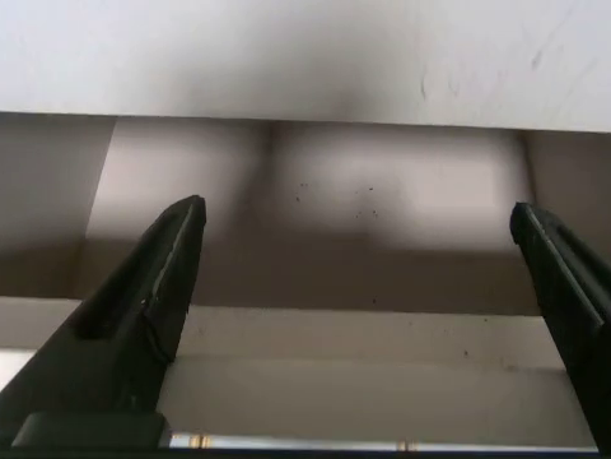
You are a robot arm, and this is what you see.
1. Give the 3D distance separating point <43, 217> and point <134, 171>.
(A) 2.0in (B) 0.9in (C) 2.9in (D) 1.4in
C
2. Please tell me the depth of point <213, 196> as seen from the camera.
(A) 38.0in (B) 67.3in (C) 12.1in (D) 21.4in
C
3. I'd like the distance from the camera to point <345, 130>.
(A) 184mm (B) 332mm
B
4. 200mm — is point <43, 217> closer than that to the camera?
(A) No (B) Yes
A
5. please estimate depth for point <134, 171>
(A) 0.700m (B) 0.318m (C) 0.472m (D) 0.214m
B
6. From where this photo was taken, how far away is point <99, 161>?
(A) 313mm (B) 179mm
A
